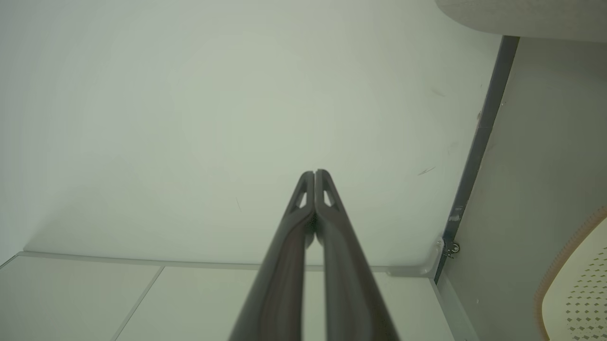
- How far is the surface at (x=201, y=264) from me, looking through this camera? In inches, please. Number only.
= 41.0
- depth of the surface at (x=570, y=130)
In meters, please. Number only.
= 0.473
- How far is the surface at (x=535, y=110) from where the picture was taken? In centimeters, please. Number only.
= 55.3
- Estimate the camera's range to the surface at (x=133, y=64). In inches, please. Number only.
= 25.5
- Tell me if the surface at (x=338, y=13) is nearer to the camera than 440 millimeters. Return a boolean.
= false
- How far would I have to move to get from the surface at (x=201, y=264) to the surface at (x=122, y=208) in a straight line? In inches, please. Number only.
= 15.4
